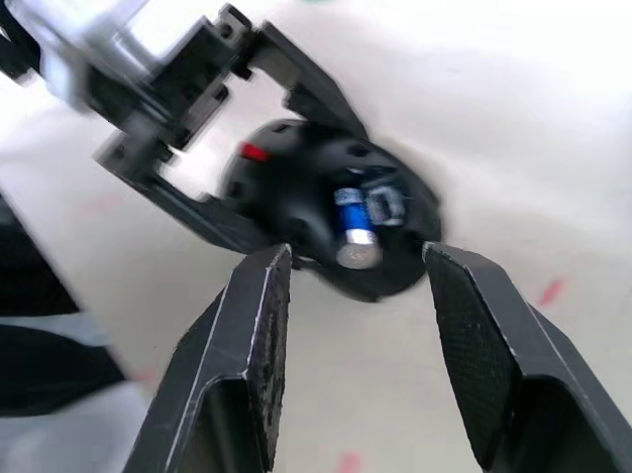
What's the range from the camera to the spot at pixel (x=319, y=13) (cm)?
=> Around 24.5 cm.
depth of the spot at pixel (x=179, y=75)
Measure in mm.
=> Around 132 mm.
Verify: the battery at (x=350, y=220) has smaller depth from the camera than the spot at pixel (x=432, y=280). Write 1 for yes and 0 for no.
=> 0
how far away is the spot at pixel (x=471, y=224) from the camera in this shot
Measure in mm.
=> Around 164 mm.
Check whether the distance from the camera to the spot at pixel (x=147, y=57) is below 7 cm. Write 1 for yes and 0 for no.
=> 0
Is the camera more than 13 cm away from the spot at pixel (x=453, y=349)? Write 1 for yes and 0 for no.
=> 0
